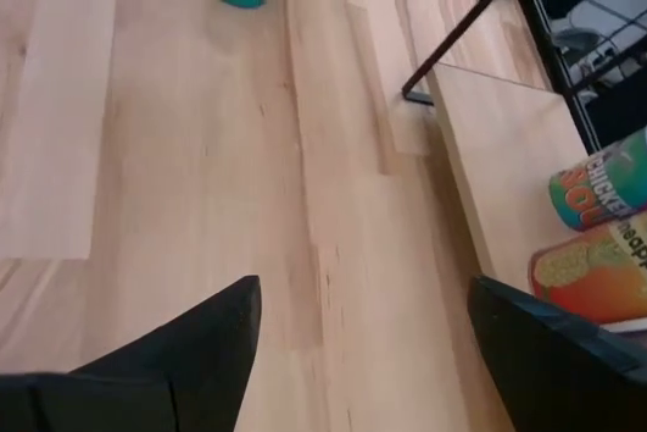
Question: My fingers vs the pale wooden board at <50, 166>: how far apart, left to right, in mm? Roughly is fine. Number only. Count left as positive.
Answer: +180

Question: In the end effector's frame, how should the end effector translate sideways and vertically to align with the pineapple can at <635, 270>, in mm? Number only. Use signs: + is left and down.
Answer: [-179, +58]

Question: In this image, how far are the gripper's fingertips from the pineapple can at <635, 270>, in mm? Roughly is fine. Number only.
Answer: 225

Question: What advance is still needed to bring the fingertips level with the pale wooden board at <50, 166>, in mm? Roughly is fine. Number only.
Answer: 135

